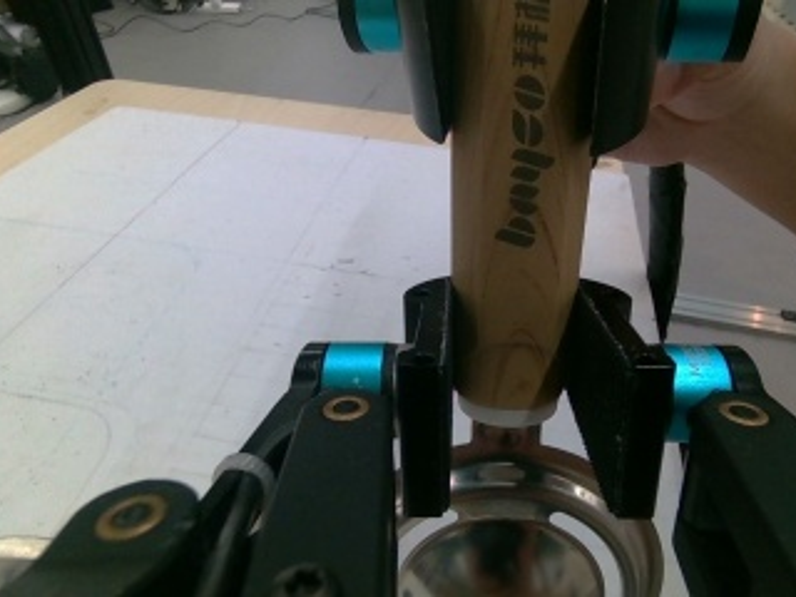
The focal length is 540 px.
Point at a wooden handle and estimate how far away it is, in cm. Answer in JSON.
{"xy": [521, 123], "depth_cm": 8.4}
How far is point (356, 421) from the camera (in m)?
0.07
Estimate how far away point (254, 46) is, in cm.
258.3
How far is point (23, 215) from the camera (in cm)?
38.6
